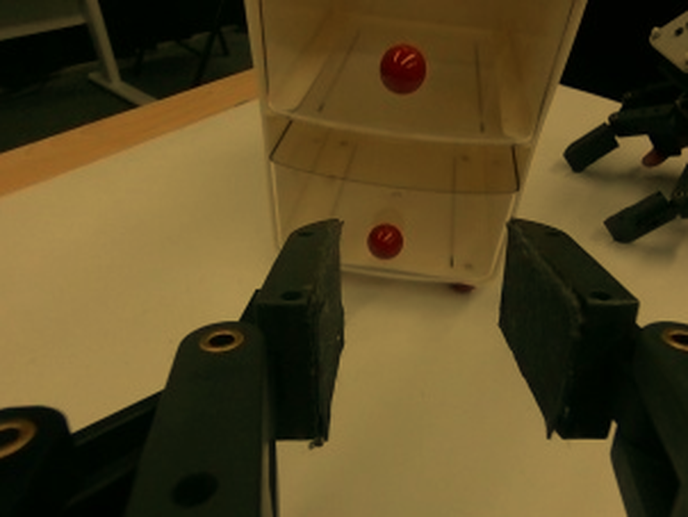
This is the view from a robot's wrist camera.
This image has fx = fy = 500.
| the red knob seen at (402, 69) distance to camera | 7.0 in |
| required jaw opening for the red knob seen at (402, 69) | 0.6 in |
